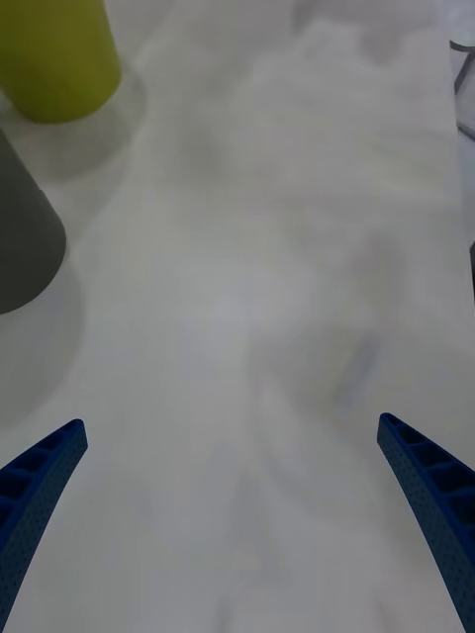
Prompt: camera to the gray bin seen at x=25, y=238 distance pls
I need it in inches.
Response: 14.1 in

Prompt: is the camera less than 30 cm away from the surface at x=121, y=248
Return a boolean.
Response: false

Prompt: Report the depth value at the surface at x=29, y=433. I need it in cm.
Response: 36.8 cm

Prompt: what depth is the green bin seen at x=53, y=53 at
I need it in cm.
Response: 42.5 cm

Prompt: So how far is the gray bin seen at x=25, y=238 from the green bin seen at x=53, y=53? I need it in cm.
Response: 22.8 cm

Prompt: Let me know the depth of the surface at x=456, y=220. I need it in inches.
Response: 15.8 in

